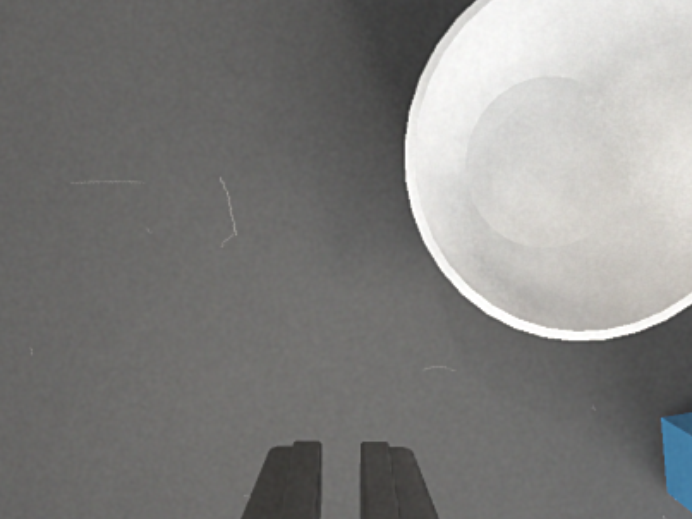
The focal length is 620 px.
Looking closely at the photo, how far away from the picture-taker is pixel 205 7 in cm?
22.9

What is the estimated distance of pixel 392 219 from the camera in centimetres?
23.8

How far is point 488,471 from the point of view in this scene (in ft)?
0.814

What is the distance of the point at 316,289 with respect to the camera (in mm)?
239

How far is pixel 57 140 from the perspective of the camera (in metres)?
0.229

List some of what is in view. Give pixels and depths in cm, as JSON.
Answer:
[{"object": "bowl", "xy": [589, 146], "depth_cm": 23.6}]

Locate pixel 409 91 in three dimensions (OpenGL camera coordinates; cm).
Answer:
(2.4, 6.2, -23.5)

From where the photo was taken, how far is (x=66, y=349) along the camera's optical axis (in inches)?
9.27

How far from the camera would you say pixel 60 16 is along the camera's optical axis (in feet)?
0.742

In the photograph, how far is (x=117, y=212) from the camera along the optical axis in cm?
23.3
